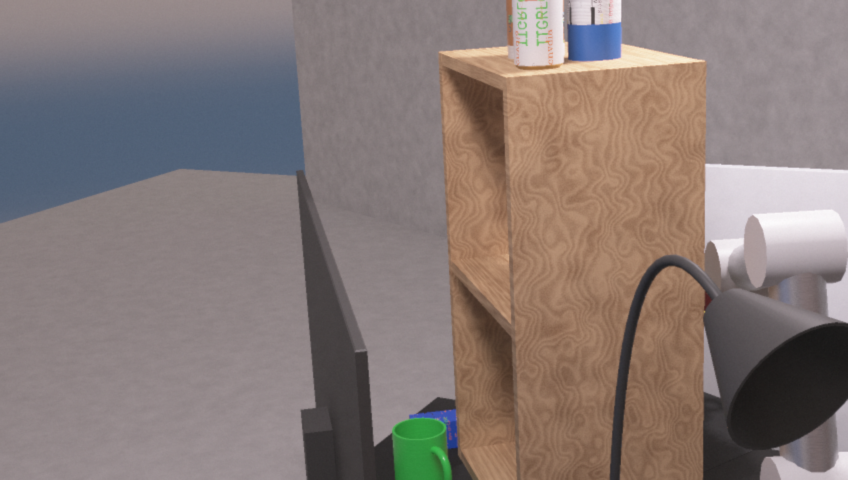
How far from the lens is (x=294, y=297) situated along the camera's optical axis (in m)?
4.735

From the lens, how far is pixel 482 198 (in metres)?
1.515

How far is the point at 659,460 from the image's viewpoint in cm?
132.8

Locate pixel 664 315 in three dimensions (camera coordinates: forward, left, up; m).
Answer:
(1.285, -0.266, -0.084)

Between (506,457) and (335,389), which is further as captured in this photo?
(506,457)

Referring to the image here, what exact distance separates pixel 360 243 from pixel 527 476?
13.926 ft

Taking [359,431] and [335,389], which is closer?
[359,431]

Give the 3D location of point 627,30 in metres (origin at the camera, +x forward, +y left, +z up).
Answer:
(4.351, -0.762, 0.785)

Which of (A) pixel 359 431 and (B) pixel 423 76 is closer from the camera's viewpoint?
(A) pixel 359 431

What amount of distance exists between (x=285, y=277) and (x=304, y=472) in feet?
6.328

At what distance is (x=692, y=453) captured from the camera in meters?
1.336

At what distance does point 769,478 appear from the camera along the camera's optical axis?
4.008 feet

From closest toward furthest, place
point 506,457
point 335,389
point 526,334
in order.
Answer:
point 335,389, point 526,334, point 506,457

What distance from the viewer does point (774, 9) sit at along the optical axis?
3.817 m

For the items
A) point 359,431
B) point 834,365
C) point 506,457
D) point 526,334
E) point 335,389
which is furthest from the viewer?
point 506,457

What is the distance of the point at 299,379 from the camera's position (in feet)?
12.624

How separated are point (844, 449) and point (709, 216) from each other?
1.413 feet

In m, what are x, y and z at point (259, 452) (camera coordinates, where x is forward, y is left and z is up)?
(3.314, 0.469, -0.606)

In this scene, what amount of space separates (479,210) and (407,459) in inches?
13.12

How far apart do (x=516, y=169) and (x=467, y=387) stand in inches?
18.09

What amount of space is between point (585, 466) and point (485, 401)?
0.295 metres

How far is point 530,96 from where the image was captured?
1.192 metres

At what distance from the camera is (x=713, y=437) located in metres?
1.623
